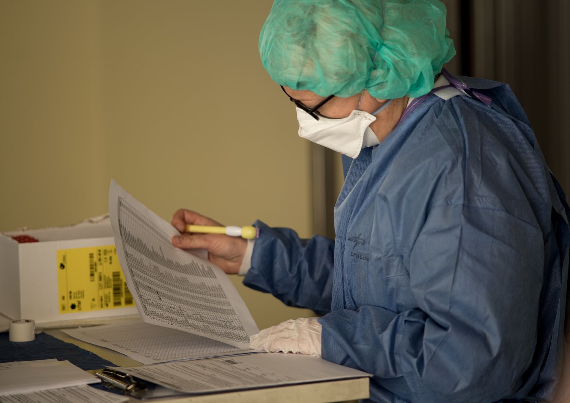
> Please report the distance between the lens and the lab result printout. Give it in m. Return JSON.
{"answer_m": 1.25}
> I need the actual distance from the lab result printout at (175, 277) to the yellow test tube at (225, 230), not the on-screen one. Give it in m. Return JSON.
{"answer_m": 0.17}
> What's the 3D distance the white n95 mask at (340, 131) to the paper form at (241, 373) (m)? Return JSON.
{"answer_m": 0.36}
